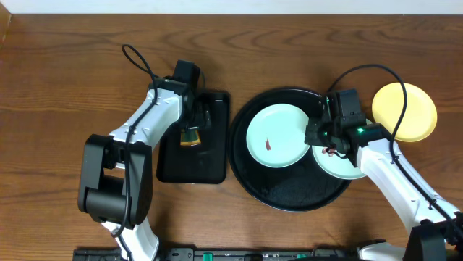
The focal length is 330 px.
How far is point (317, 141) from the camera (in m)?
0.770
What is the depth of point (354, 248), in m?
0.693
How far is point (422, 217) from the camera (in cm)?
43.9
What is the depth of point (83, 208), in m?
0.489
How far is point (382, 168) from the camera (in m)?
0.528
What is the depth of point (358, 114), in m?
0.648
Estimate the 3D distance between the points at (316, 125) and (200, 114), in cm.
28.6
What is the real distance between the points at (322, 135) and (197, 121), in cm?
30.5
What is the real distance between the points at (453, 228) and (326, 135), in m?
0.320
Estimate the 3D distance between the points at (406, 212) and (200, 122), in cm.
50.2
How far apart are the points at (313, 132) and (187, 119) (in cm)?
29.7
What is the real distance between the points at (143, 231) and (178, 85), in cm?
28.4
